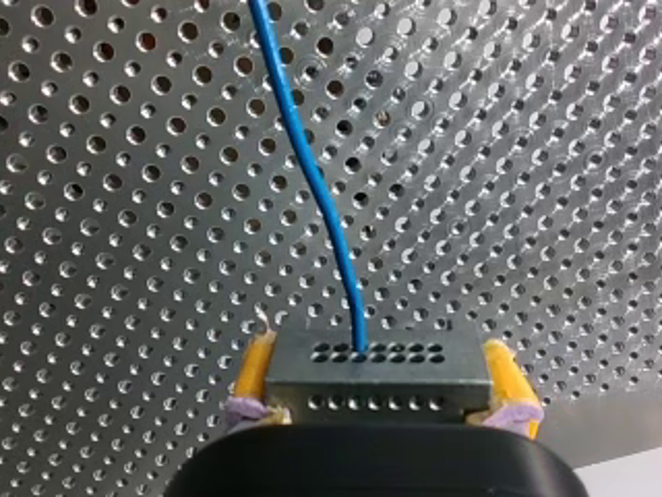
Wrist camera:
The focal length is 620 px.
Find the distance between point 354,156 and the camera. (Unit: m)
0.321 metres.
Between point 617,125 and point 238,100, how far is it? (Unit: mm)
196 millimetres.
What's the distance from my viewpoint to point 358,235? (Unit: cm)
33.8 centimetres.
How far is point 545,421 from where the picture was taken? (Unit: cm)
40.4 centimetres.
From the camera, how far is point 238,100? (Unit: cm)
30.5 centimetres.
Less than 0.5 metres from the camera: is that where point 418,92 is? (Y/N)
Y.
